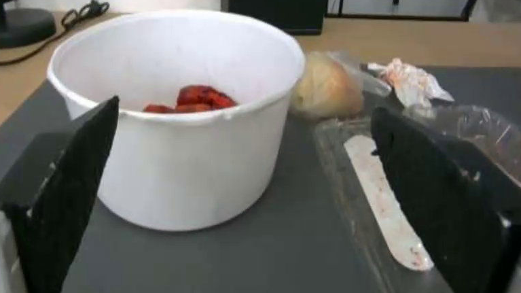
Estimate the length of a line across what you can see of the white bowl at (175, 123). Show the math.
Actual span ≈ 21.3 cm
Opposite edges: (175, 11), (175, 230)
Span in pixels = 230 − 11 = 219 px
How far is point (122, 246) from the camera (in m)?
0.265
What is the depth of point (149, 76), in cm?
39.7
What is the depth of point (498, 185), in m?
0.079
